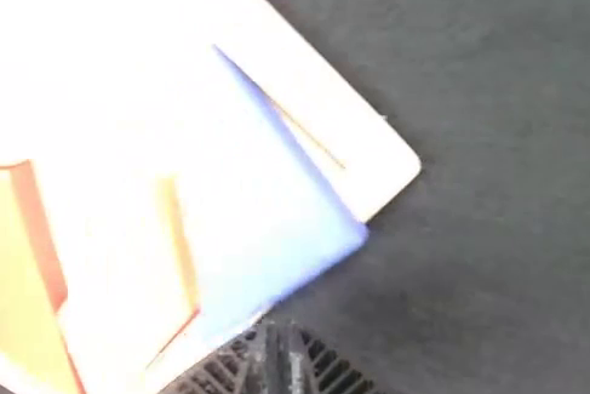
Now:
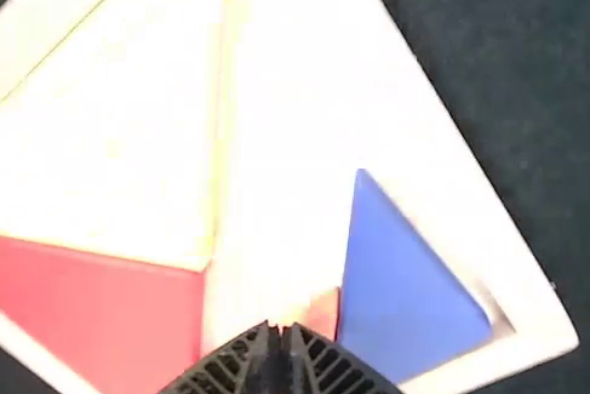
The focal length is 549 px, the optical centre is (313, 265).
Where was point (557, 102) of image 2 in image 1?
out of view
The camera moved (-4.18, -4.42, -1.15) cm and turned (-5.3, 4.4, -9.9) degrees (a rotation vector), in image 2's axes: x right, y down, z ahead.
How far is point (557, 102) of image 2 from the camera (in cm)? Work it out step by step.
Same point in image 1: out of view, so can't triangulate
Estimated depth ≈ 11.0 cm
